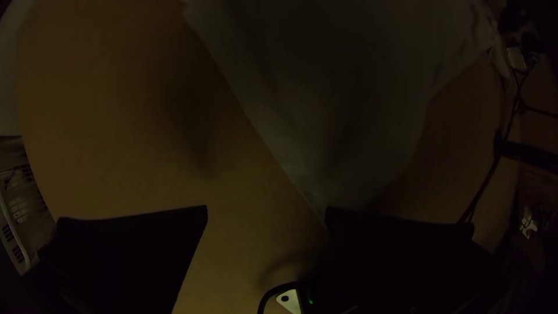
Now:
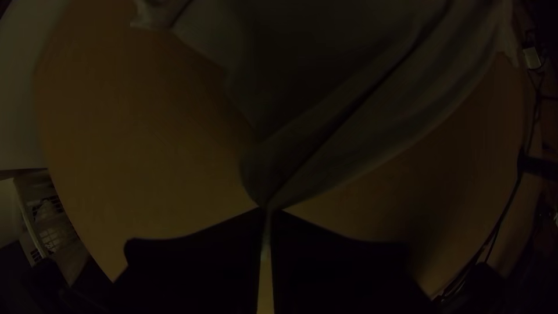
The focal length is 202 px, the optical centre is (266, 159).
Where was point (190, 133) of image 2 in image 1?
[147, 60]
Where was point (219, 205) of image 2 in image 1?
[163, 130]
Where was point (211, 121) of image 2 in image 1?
[168, 49]
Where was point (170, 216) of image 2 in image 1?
[117, 145]
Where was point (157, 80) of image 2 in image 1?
[129, 19]
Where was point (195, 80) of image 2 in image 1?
[161, 16]
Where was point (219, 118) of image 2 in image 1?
[175, 46]
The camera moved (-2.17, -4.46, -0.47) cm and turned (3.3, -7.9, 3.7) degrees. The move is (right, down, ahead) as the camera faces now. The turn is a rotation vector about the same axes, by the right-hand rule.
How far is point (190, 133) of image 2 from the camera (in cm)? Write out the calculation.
Same point in image 1: (147, 60)
Lens distortion: too large to triangulate
Depth: about 14.4 cm
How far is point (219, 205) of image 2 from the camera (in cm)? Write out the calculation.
Same point in image 1: (163, 130)
Lens distortion: too large to triangulate
Depth: about 14.8 cm
